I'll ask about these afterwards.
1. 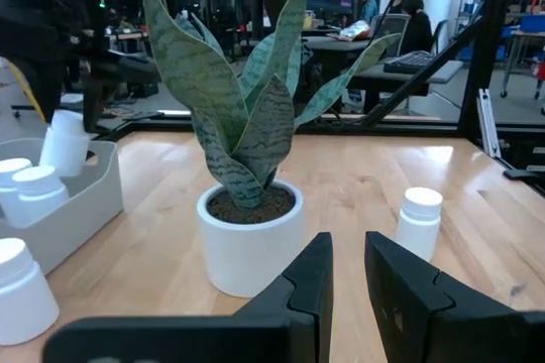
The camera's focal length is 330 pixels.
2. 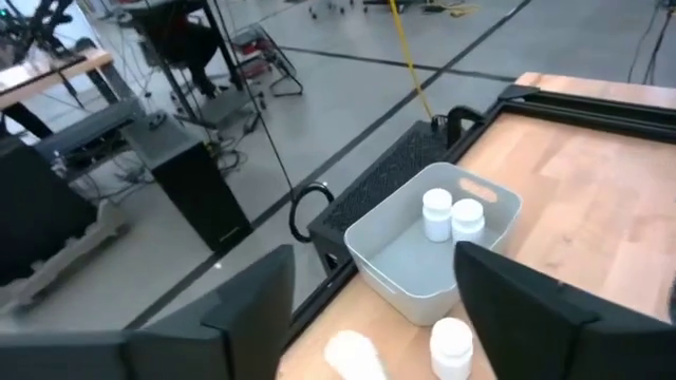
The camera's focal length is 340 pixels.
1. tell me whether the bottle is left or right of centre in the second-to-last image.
left
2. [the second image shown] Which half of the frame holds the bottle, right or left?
right
